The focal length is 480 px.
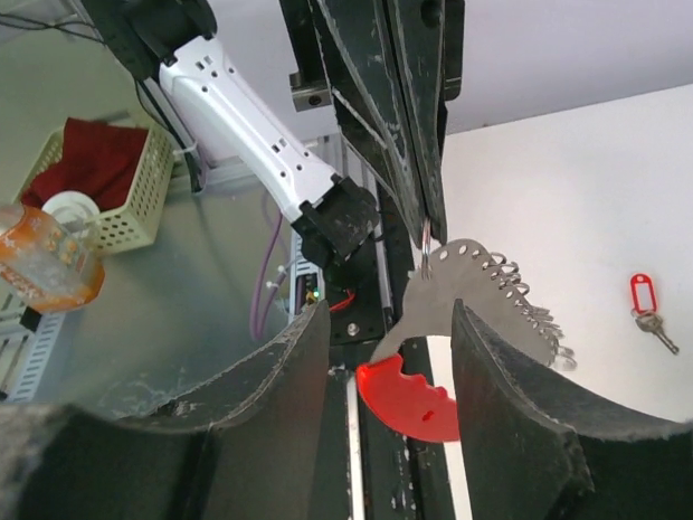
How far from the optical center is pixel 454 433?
239 mm

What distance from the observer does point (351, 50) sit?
165 millimetres

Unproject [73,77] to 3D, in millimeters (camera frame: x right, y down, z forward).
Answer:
(-458, -308, 856)

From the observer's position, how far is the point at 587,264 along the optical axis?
55.0cm

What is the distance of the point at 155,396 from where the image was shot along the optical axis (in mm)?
591

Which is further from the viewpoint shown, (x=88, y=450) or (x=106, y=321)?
(x=106, y=321)

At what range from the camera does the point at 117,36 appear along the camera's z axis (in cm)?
45.5

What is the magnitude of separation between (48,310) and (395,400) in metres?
0.66

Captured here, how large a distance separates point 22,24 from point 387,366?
68.9 cm

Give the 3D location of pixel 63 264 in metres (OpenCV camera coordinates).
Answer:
(-0.367, 0.006, 0.663)

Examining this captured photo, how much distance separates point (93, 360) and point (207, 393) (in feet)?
2.13

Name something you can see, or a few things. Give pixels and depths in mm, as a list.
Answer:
- red tag (644, 296): 500 mm
- bottle (21, 254): 622 mm
- basket (101, 171): 840 mm

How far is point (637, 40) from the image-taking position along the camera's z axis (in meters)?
0.71

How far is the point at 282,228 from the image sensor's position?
718mm

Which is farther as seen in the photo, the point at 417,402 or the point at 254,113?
the point at 254,113

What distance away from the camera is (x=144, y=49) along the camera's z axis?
1.528 feet

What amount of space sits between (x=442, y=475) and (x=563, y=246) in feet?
1.01

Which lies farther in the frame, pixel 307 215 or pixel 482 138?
pixel 482 138
